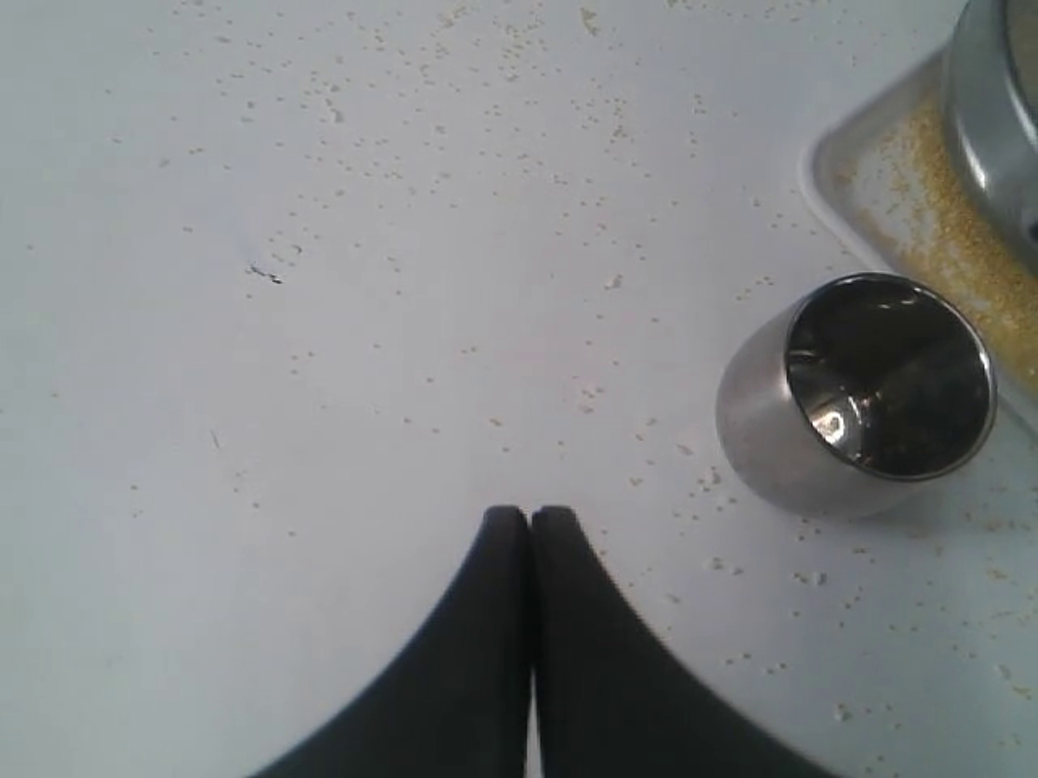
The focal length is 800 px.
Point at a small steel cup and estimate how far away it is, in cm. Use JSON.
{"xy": [860, 396], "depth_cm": 31.0}
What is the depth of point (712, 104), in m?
0.383
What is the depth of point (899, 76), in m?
0.379
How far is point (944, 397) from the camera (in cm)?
27.0
